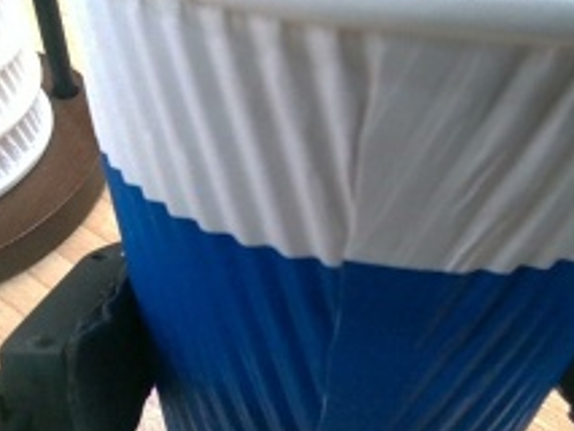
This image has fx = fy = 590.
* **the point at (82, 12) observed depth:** 0.053 m
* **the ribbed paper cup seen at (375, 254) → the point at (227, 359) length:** 0.022 m
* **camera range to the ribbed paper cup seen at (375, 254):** 0.050 m
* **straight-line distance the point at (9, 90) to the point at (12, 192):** 0.027 m
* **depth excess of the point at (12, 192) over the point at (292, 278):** 0.101 m
